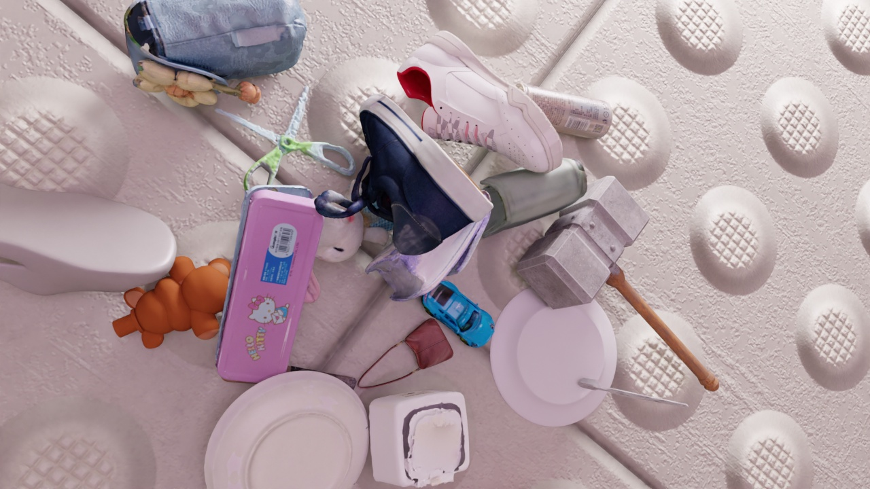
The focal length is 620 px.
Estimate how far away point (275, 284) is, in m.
0.61
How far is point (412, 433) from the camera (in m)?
0.66
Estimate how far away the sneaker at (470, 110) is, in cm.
74.3
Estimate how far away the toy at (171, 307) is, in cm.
66.6
